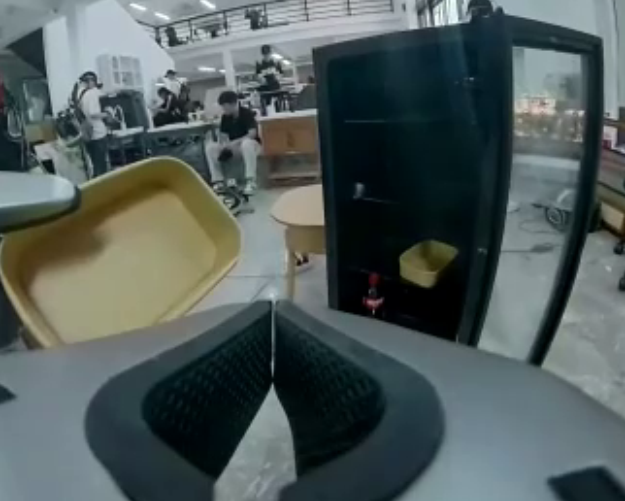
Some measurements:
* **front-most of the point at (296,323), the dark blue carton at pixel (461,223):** not in this picture
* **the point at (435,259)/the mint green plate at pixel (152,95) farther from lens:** not in view
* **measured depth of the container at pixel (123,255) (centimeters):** 21.8
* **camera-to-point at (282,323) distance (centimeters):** 8.7
